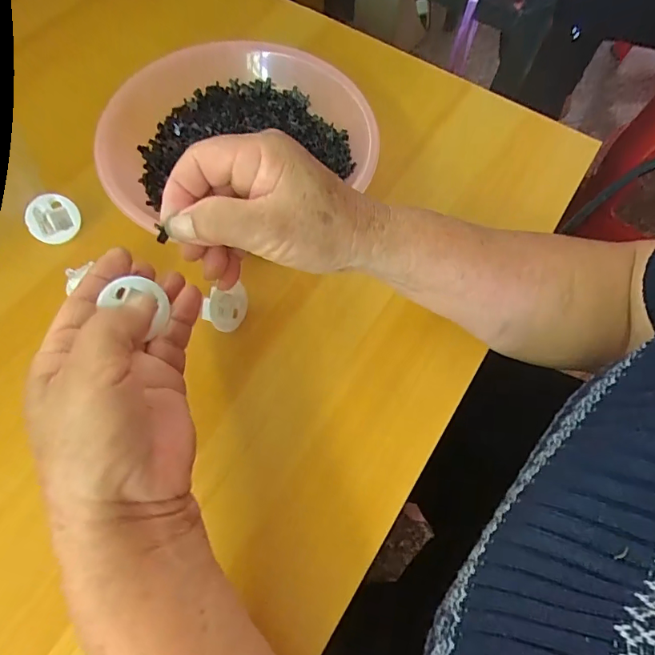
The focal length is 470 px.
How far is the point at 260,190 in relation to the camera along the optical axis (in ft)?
0.71

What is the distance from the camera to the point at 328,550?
0.25 metres

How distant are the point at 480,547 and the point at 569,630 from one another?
0.152 ft

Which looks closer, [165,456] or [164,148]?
[165,456]

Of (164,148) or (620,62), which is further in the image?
(620,62)

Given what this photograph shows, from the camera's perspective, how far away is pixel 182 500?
0.645 ft

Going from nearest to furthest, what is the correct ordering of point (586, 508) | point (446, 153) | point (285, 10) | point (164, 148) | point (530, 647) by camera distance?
point (530, 647), point (586, 508), point (164, 148), point (446, 153), point (285, 10)

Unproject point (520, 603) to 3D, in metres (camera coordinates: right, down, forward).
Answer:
(0.063, 0.090, 0.152)

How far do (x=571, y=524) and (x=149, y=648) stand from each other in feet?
0.51

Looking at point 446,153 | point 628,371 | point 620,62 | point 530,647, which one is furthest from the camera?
point 620,62

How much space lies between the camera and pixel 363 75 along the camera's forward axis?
0.41 metres

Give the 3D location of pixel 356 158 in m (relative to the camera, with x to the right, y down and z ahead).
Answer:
(0.021, -0.120, 0.330)

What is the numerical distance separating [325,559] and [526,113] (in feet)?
1.23

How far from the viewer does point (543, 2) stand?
1.676 ft

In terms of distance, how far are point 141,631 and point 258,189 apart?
7.22 inches

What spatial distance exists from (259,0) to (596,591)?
538 millimetres

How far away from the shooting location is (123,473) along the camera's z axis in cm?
17.1

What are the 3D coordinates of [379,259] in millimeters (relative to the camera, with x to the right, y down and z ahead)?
(27, -36, 242)

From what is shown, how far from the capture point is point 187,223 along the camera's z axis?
0.22 metres

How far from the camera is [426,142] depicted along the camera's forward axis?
0.40 meters

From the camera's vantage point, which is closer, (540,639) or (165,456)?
(540,639)

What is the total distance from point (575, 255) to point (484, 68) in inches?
19.10

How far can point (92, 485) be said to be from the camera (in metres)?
0.17
